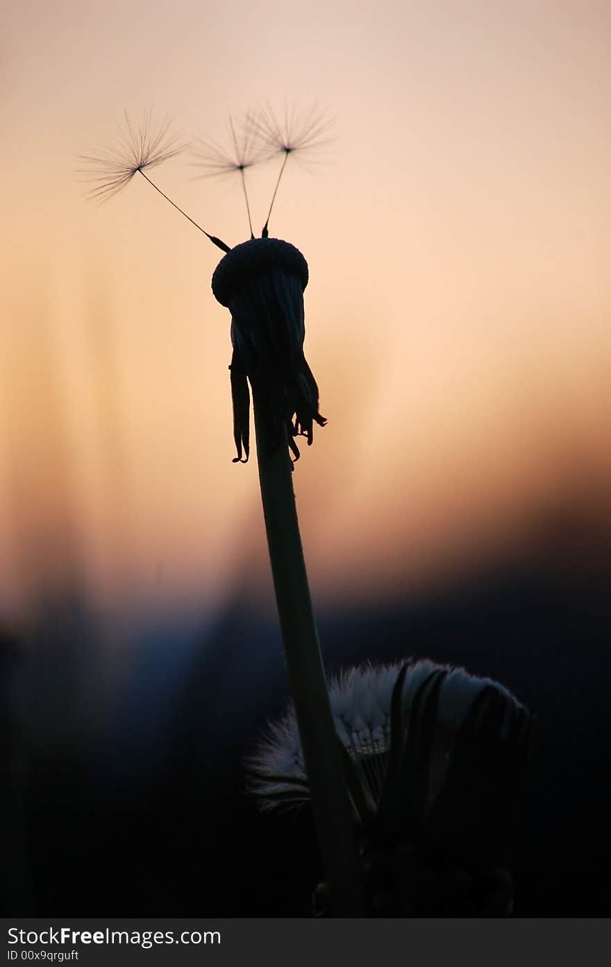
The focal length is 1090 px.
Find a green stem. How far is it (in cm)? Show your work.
Position in the image: (307, 679)
Endpoints: (253, 389), (350, 915)
Size in the image = √((350 - 253)² + (915 - 389)²) = 535 px
True size ≈ 5.1 cm
Depth = focal length · true size / size in the image = 1090 · 5.1 / 535 = 10.4 cm
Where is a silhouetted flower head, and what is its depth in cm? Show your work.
Position in the image: (415, 760)
Endpoints: (266, 735), (519, 775)
Size in the image = √((519 - 266)² + (775 - 735)²) = 256 px
True size ≈ 2.5 cm
Depth = focal length · true size / size in the image = 1090 · 2.5 / 256 = 10.6 cm
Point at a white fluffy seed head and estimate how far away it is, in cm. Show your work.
Position in the image: (362, 725)
Endpoints: (248, 772), (487, 678)
Size in the image = √((487 - 248)² + (772 - 678)²) = 257 px
True size ≈ 2.8 cm
Depth = focal length · true size / size in the image = 1090 · 2.8 / 257 = 11.9 cm
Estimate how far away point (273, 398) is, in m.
0.103
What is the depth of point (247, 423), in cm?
10.6
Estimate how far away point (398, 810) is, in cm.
10.3
